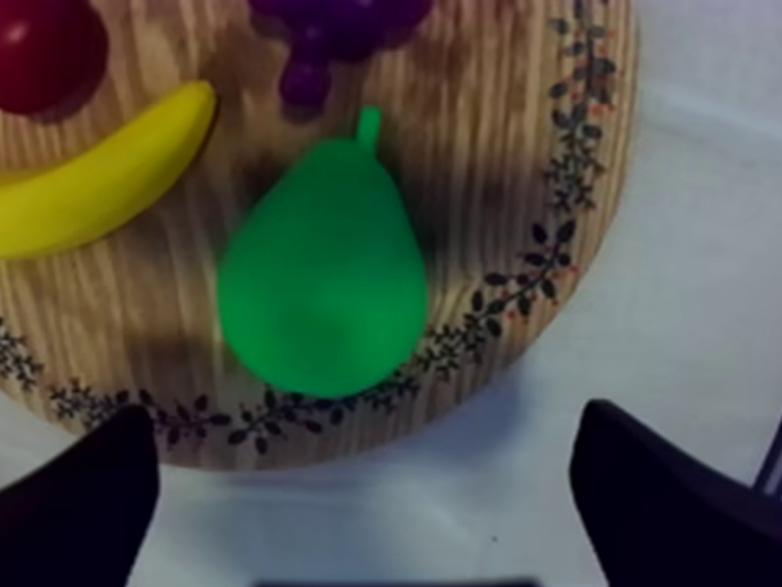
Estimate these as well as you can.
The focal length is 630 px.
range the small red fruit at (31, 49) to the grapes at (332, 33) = 103 mm
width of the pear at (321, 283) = 69 mm
